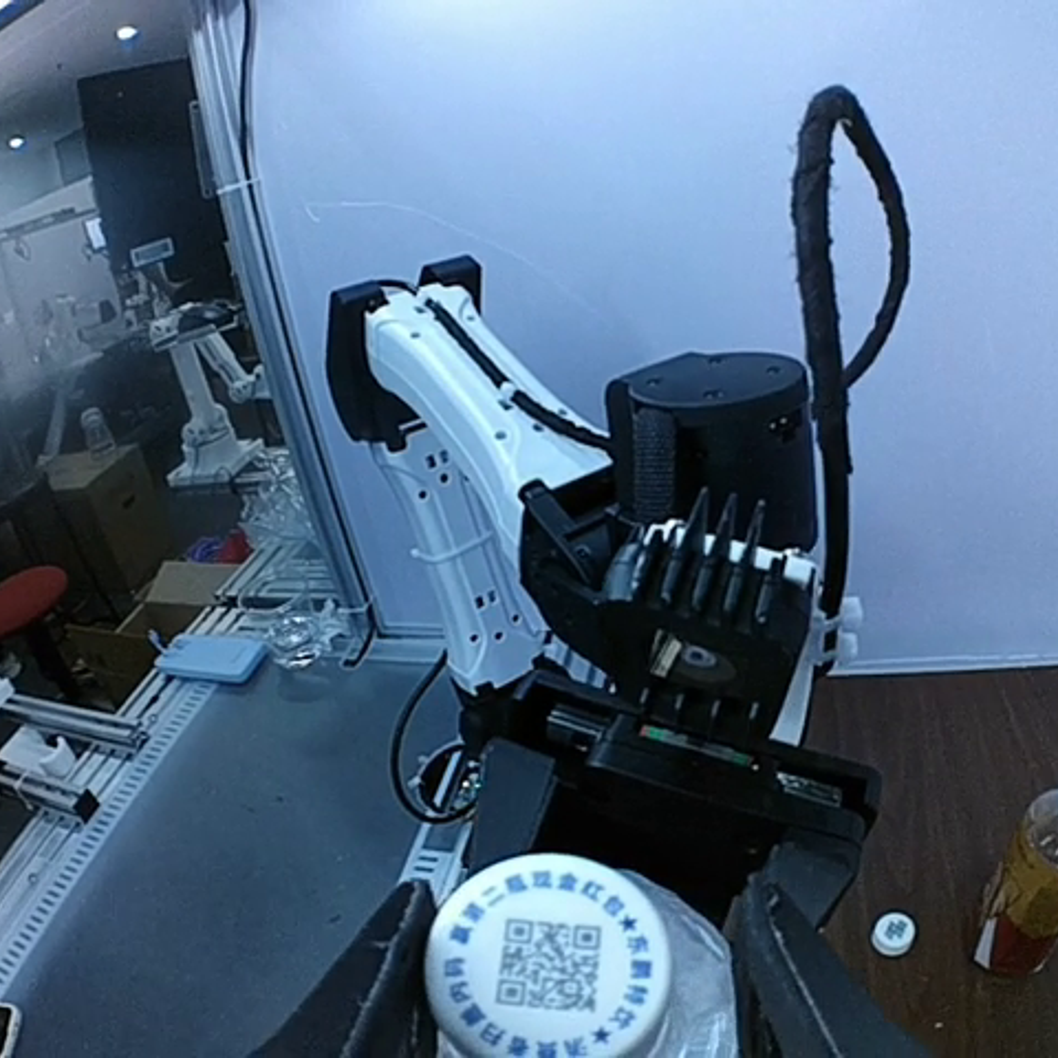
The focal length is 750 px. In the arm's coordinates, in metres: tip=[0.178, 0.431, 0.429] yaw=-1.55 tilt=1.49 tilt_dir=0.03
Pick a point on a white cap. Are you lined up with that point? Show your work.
White cap: at (549, 946)
Where the gripper would land, going straight down: (589, 925)
Error right in the picture ~ -0.002 m
Error up in the picture ~ -0.012 m
Picture right, in the arm's axes = (cos(yaw), sin(yaw)) = (cos(-1.55), sin(-1.55)) = (0.021, -1.000)
Picture up, in the arm's axes = (-sin(yaw), cos(yaw)) = (1.000, 0.021)
Move = error right * picture right + error up * picture up = -0.002 * (0.021, -1.000) + (-0.012) * (1.000, 0.021) = (-0.012, 0.002) m
New position = tip + move = (0.178, 0.431) + (-0.012, 0.002) = (0.166, 0.433) m
Distance to move = sqrt((-0.012)**2 + 0.002**2) = 0.012 m
Lined up (within 0.02 m)? 0.012 < 0.02, so yes
